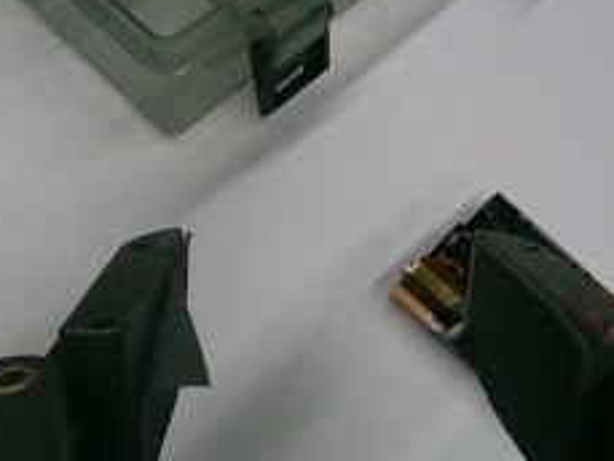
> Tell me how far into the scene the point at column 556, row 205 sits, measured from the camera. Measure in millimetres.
Approx. 179 millimetres
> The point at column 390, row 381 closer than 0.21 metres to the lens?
Yep
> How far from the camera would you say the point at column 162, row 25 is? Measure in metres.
Approx. 0.180 metres
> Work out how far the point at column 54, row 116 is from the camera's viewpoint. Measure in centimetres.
Approx. 16.1 centimetres
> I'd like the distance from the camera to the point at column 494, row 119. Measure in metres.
Approx. 0.190 metres
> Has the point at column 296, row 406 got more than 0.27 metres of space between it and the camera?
Nope
